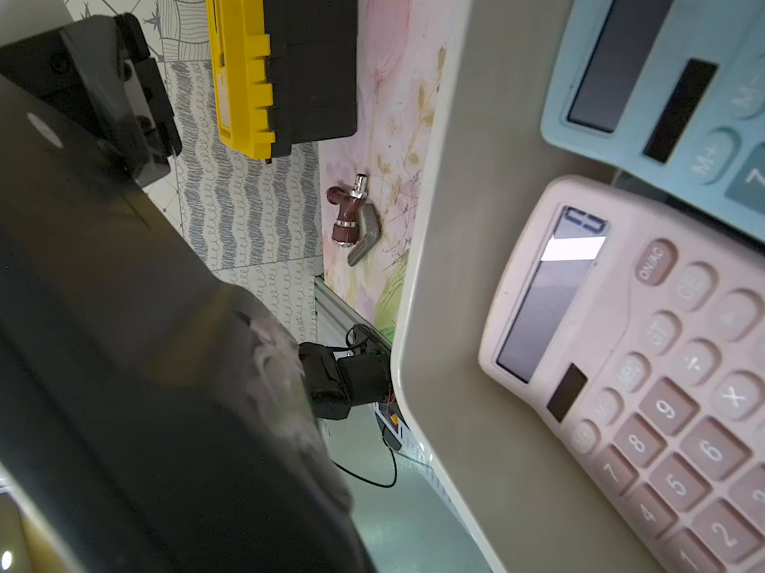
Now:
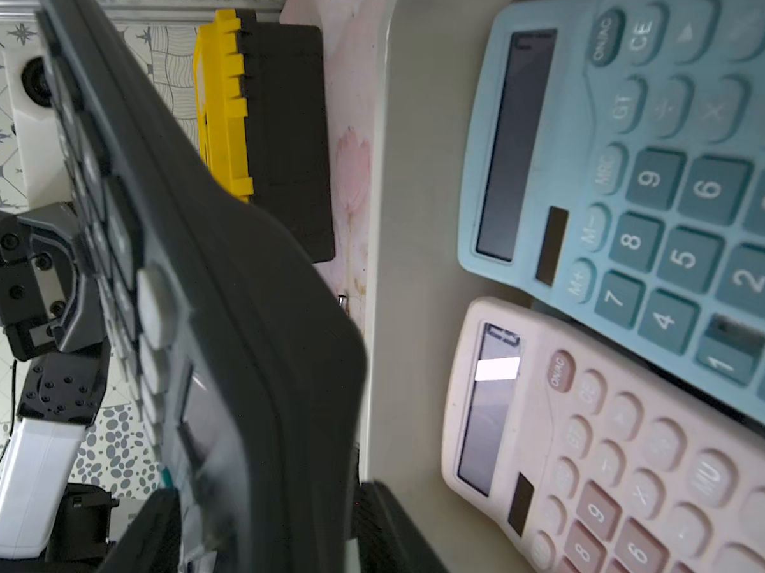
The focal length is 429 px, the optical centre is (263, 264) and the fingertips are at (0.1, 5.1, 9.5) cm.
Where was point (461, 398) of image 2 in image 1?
[516, 287]
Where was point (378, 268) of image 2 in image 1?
[445, 141]
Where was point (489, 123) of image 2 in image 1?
out of view
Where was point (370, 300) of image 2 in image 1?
[428, 179]
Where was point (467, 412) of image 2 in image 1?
[521, 301]
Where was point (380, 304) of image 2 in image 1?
[439, 181]
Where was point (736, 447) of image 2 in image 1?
out of view
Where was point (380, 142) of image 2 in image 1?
out of view
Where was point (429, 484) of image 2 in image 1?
[462, 368]
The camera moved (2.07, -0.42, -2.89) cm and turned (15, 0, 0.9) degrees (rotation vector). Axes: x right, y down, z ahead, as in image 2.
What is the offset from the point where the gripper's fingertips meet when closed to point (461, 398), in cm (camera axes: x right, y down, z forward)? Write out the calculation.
Match in image 1: (516, 287)
Lens distortion: small
With the camera's turn undone = (516, 287) rotated by (-15, 0, -0.9) degrees = (530, 400)
Disparity in x = 530 - 461 = 69 px
Pixels from centre = 530 - 263 = 267 px
Depth = (focal length · move right - pixels from centre · move ahead) / disparity = (429 · 2.07 - 267 · (-2.89)) / 69 = (888.03 - (-771.63)) / 69 = 1659.66 / 69 = 24.1 cm
Right of the camera ≈ 11.1 cm
Down from the camera ≈ 7.1 cm
Offset = (right, down, depth) - fingertips = (11.1, 7.1, 24.1) - (0.1, 5.1, 9.5) = (11.0, 2.0, 14.6) cm
Between the fingers? no
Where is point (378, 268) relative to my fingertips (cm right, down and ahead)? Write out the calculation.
Match in image 1: (445, 141)
Lens distortion: small
With the camera's turn undone = (445, 141) rotated by (-15, 0, -0.9) degrees = (437, 254)
Disparity in x = 437 - 378 = 59 px
Pixels from centre = 437 - 263 = 174 px
Depth = (focal length · move right - pixels from centre · move ahead) / disparity = (429 · 2.07 - 174 · (-2.89)) / 59 = (888.03 - (-502.86)) / 59 = 1390.89 / 59 = 23.6 cm
Right of the camera = (x - centre x) · depth / focal length = (378 - 263) · 23.6 / 429 = 6.3 cm
Down from the camera = (y - centre y) · depth / focal length = (268 - 264) · 23.6 / 429 = 0.2 cm
Offset = (right, down, depth) - fingertips = (6.3, 0.2, 23.6) - (0.1, 5.1, 9.5) = (6.2, -4.9, 14.1) cm
Between the fingers? no
